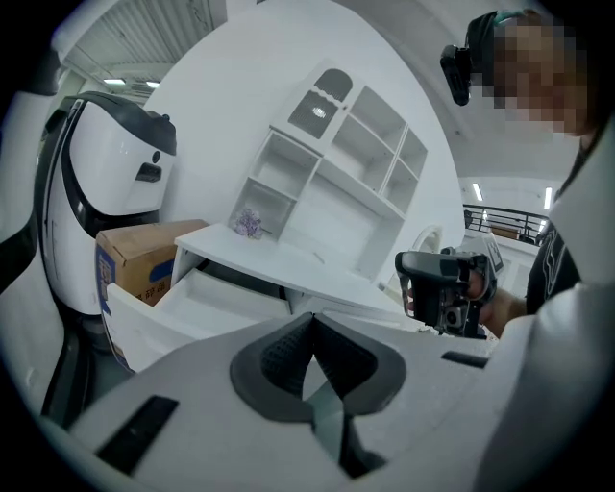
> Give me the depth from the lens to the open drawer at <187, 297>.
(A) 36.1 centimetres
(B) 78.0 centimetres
(A) 36.1 centimetres
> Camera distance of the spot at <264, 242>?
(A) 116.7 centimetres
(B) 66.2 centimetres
(B) 66.2 centimetres
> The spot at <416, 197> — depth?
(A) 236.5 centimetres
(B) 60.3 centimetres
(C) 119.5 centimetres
(C) 119.5 centimetres
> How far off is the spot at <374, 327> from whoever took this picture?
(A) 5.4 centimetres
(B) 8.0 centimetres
(B) 8.0 centimetres
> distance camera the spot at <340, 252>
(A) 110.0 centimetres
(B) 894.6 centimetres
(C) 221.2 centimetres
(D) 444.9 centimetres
(A) 110.0 centimetres
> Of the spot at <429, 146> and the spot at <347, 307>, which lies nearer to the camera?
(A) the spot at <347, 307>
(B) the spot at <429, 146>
(A) the spot at <347, 307>
